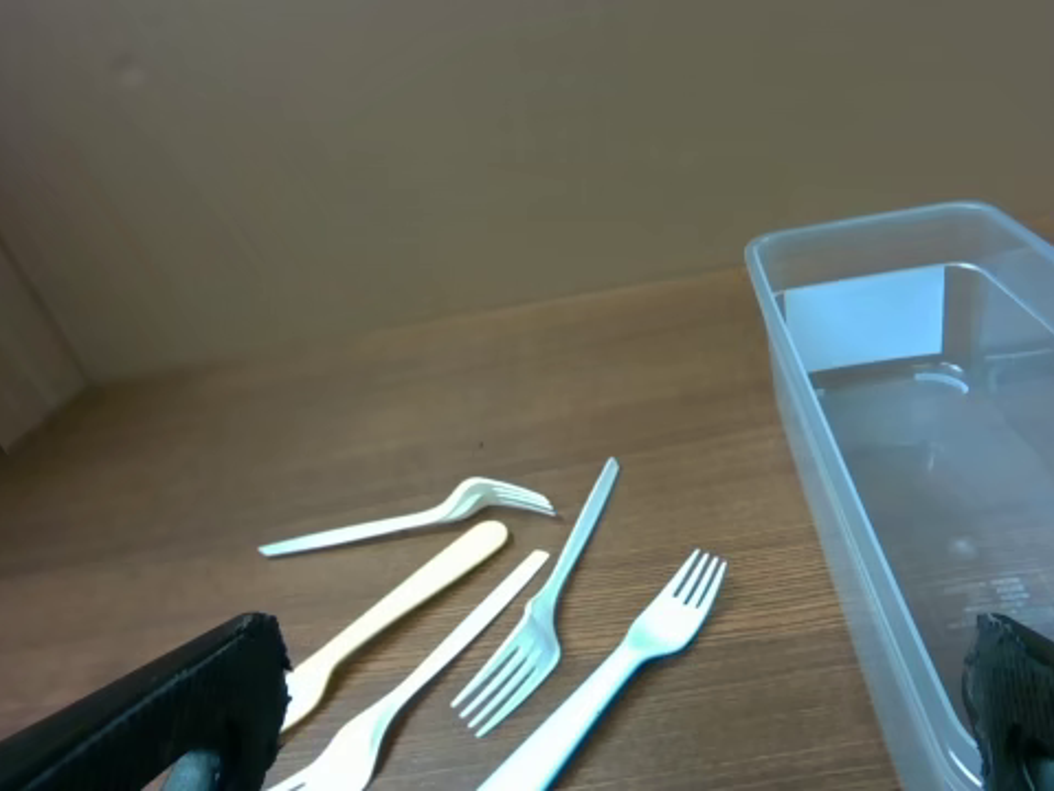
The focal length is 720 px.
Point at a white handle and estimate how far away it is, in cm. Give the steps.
Location: (475, 548)
Opposite edges: (317, 664), (502, 526)
Span in the image = √((502 - 317)² + (664 - 526)²) = 231 px
Physical span ≈ 10.6 cm
Depth = focal length × physical span / span in the image = 720 × 10.6 / 231 = 33.0 cm
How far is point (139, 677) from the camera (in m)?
0.072
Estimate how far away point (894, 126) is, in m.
0.547
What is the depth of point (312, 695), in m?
0.304
